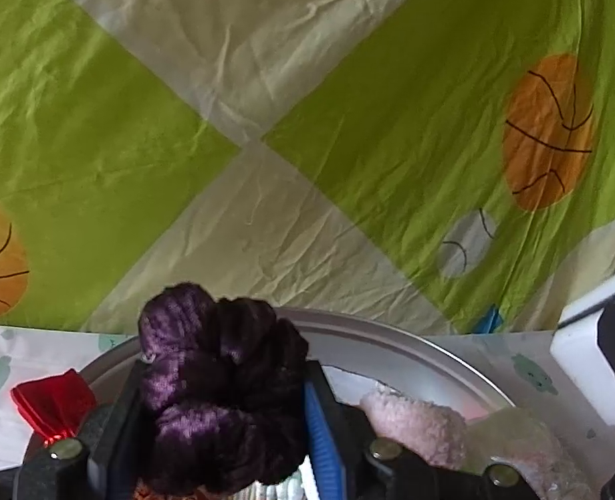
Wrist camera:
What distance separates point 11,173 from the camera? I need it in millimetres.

Approx. 234 mm.

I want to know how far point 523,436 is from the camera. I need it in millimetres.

Approx. 170 mm.

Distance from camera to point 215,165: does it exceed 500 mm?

No.

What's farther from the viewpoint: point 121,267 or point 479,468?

Point 121,267.

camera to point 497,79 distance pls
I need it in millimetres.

Approx. 321 mm.

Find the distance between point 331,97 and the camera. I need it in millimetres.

Approx. 288 mm.

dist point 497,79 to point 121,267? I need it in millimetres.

Approx. 370 mm.

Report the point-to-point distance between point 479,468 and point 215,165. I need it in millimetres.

Approx. 255 mm.

